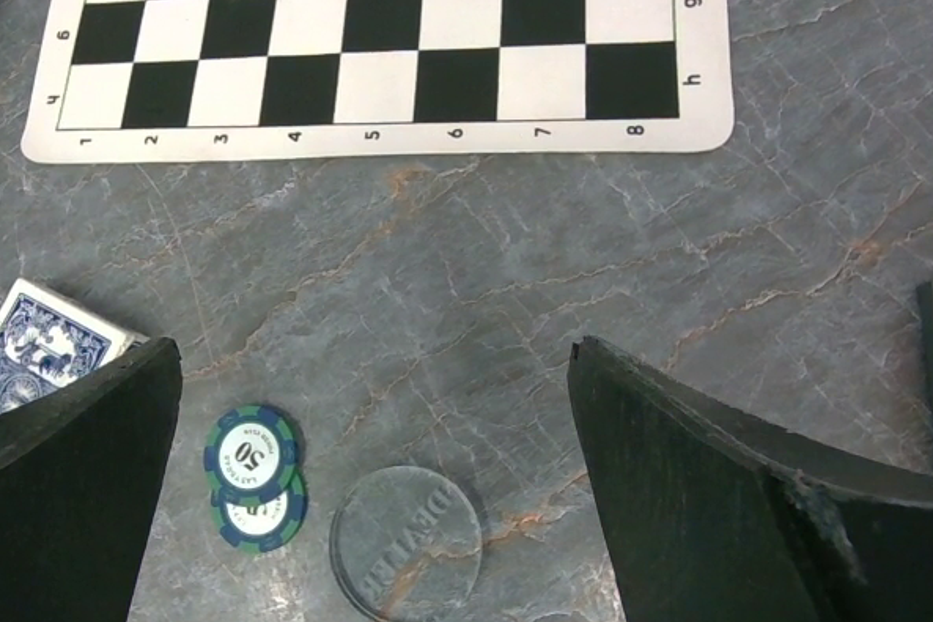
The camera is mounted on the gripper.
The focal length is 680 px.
* **gripper tip distance to the blue-backed card deck at (47, 342) (m):** 0.20
